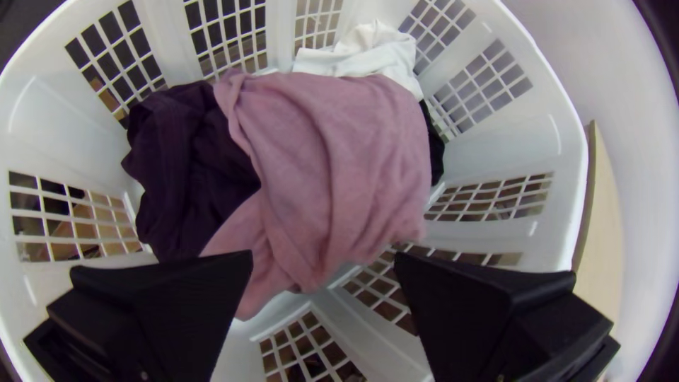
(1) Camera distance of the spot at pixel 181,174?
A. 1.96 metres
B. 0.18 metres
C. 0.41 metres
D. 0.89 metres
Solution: B. 0.18 metres
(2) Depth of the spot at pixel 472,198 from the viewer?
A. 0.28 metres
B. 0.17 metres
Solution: A. 0.28 metres
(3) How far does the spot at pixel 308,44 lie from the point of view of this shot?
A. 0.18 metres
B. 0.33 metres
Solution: B. 0.33 metres
